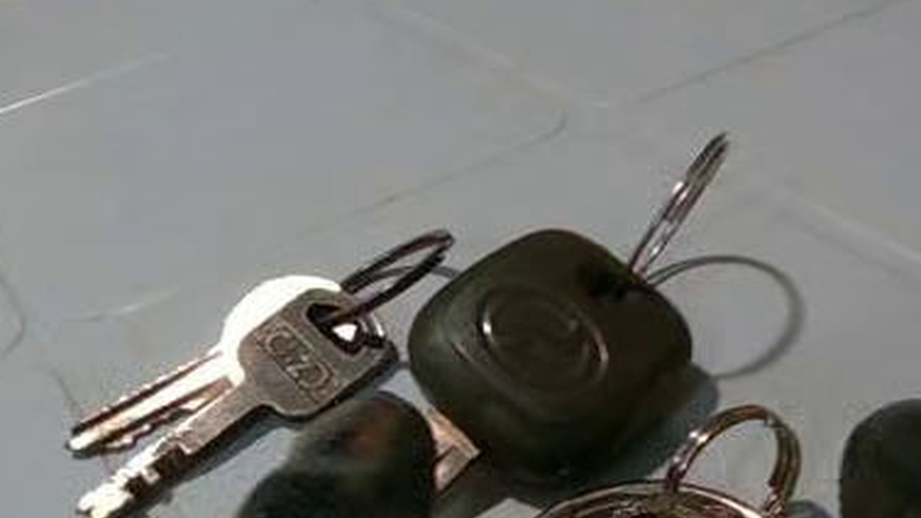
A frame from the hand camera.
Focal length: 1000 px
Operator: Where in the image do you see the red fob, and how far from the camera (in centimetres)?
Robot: no red fob in this image
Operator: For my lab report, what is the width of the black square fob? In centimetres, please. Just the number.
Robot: 3.2
